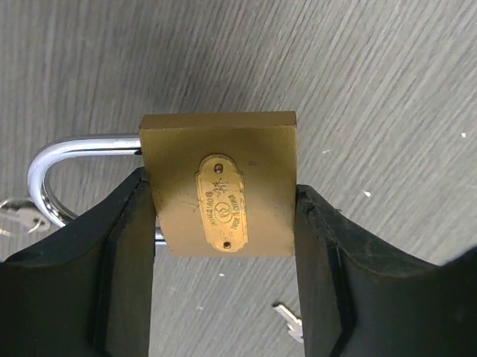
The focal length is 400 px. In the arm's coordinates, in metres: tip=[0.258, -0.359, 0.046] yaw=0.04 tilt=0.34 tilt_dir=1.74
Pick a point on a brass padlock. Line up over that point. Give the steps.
Brass padlock: pixel (219, 157)
Going straight down, the gripper lands at: (231, 187)
Gap right in the picture ~ -0.003 m
Gap up in the picture ~ 0.022 m
Picture right, in the arm's axes = (cos(yaw), sin(yaw)) = (cos(0.04), sin(0.04)) = (0.999, 0.040)
Picture up, in the arm's axes = (-sin(yaw), cos(yaw)) = (-0.040, 0.999)
Move = gap right * picture right + gap up * picture up = -0.003 * (0.999, 0.040) + 0.022 * (-0.040, 0.999) = (-0.004, 0.022) m
Target = tip + move = (0.258, -0.359) + (-0.004, 0.022) = (0.254, -0.337) m
Length of the move = sqrt((-0.004)**2 + 0.022**2) = 0.022 m
Lined up to begin with (within 0.02 m)? 0.022 >= 0.02, so no
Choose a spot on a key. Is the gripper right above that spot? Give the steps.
Key: pixel (25, 215)
Going straight down, the gripper lands at: (231, 187)
Gap right in the picture ~ -0.109 m
Gap up in the picture ~ -0.047 m
Picture right, in the arm's axes = (cos(yaw), sin(yaw)) = (cos(0.04), sin(0.04)) = (0.999, 0.040)
Picture up, in the arm's axes = (-sin(yaw), cos(yaw)) = (-0.040, 0.999)
Move = gap right * picture right + gap up * picture up = -0.109 * (0.999, 0.040) + (-0.047) * (-0.040, 0.999) = (-0.107, -0.051) m
Target = tip + move = (0.258, -0.359) + (-0.107, -0.051) = (0.151, -0.410) m
Length of the move = sqrt((-0.107)**2 + (-0.051)**2) = 0.119 m
Lined up (within 0.02 m)? 0.119 >= 0.02, so no
